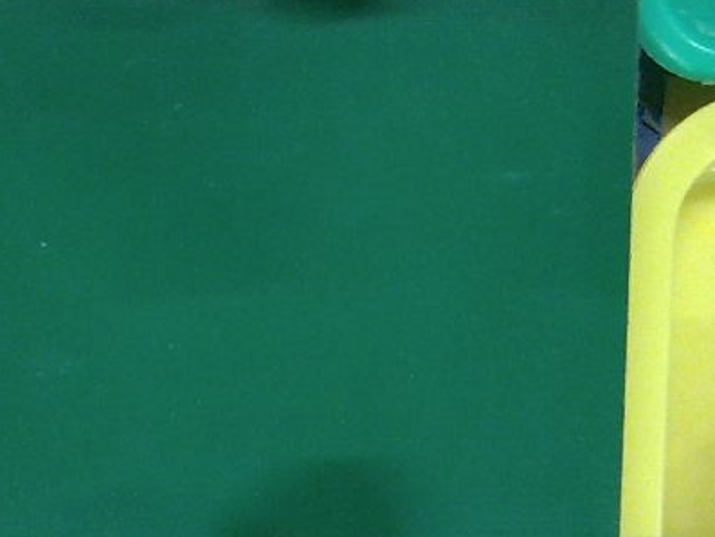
Estimate the camera's range to the point at 467,47. Roughly is fine.
18 cm.
the depth at the point at 443,94? Roughly is fine.
18 cm.
Looking at this photo, what's the depth of the point at 128,139? Roughly is fine.
17 cm.
The point at 8,254 — depth? Roughly is fine.
17 cm.
From where this photo was taken, how far away is the point at 130,173? Roughly is fine.
17 cm.
